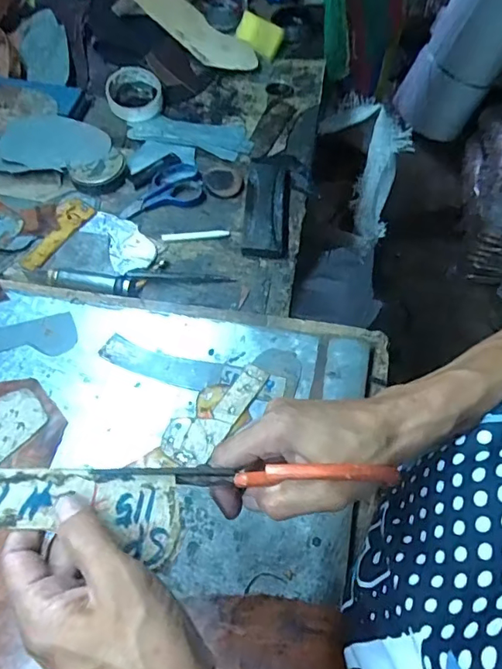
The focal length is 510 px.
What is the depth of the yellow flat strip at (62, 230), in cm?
66.3
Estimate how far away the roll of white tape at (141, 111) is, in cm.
81.5
